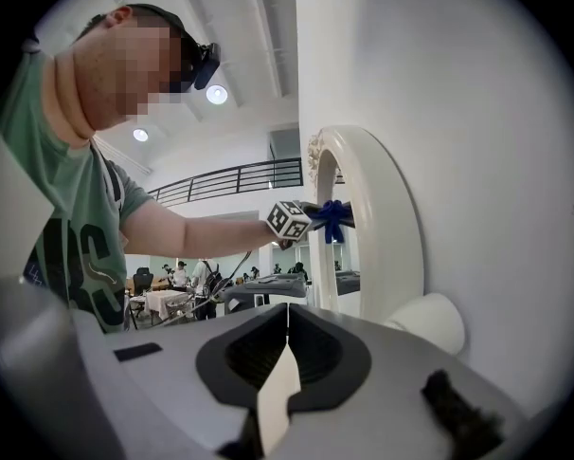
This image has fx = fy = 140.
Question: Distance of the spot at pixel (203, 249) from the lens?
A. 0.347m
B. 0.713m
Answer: A. 0.347m

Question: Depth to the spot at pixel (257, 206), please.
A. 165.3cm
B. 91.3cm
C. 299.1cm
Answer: C. 299.1cm

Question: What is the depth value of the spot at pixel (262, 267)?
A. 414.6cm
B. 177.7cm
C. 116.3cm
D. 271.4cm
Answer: D. 271.4cm

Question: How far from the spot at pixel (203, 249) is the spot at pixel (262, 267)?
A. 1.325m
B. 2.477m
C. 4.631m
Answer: B. 2.477m

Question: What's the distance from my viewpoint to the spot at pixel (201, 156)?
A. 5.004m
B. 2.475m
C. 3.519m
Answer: C. 3.519m

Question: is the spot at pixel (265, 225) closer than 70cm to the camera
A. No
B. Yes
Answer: B. Yes

